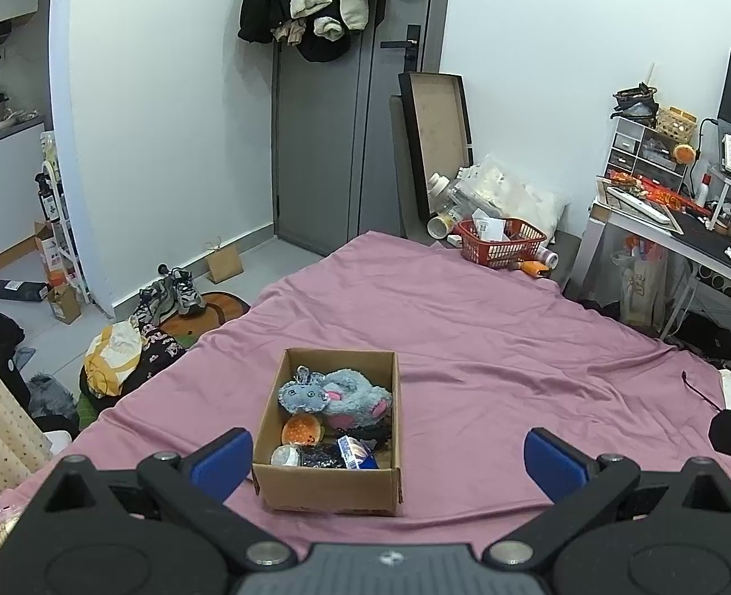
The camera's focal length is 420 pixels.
Does the spot at (479,195) appear closer to the camera than the orange round plush located at (300,432) in this picture? no
Looking at this photo, what's the depth of the grey-blue plush toy located at (333,396) (cm)? Roughly is fine. 52 centimetres
From where this photo was taken, how far away is the pink bedsheet located at (506,362) (cm)? Roughly is fine. 63 centimetres
What distance separates the grey-blue plush toy located at (333,396) from the open cardboard box located at (332,485) (cm)? Roughly is fine. 15 centimetres
Estimate the camera's range to the open cardboard box located at (332,485). Use cm. Roughly is fine. 38 centimetres
How far is the orange round plush located at (300,432) to the spot at (479,195) (cm)? Roughly is fine. 84 centimetres
Not the pixel distance, the real one: how far is the pink bedsheet located at (506,362) from the spot at (126,235) (cm)? Roughly is fine. 134 centimetres
From this vantage point, how far off is the spot at (459,276) (cm)? Roughly is fine. 86 centimetres
